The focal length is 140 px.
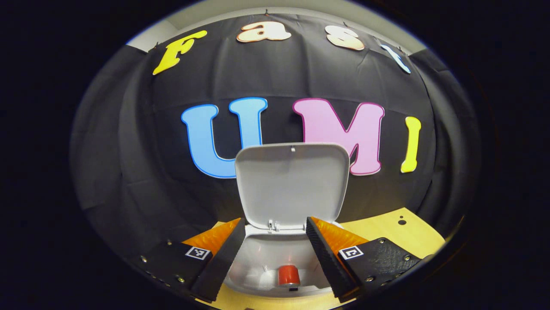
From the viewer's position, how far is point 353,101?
398mm

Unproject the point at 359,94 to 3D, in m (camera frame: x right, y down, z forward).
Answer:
(0.309, -0.276, 0.387)

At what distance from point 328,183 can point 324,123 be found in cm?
28.2

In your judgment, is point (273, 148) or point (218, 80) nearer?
point (273, 148)

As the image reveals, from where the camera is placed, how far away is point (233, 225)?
0.395ft

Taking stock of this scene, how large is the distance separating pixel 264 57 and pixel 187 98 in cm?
35.2

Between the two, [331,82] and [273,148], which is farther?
[331,82]

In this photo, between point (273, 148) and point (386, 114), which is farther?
point (386, 114)

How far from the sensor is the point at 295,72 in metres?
0.388

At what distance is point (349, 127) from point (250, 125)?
34.4cm

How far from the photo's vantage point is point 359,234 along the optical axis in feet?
1.525

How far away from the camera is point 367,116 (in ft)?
1.315

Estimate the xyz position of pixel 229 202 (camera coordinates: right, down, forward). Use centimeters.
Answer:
(-19.9, 20.1, 54.4)

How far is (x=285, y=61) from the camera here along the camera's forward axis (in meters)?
0.378

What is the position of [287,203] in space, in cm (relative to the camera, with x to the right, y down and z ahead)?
(2.2, 8.9, 24.2)

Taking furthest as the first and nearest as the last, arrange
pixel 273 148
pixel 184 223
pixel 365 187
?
pixel 184 223 → pixel 365 187 → pixel 273 148

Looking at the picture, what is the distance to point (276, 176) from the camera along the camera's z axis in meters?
0.225

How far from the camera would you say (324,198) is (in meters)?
0.238

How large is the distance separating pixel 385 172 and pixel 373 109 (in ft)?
1.003

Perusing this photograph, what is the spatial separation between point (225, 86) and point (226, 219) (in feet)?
2.161

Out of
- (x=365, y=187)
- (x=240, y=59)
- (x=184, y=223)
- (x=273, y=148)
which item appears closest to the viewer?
(x=273, y=148)

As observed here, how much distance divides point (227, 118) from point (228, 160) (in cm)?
17.0

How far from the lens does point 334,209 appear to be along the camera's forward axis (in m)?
0.244
